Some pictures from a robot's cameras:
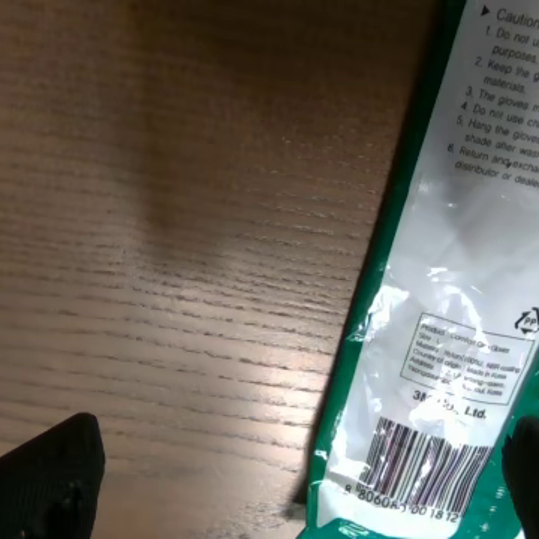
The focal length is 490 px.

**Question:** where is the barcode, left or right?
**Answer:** right

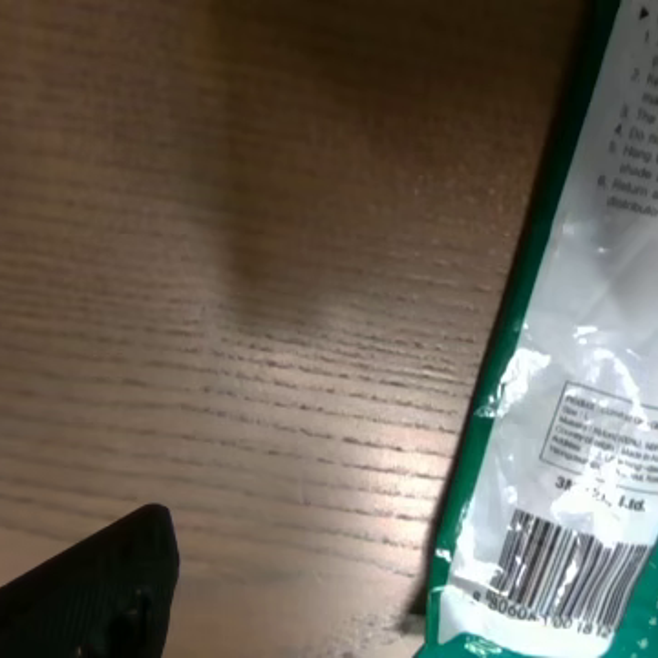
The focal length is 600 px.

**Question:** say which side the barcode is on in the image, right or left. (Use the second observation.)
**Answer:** right

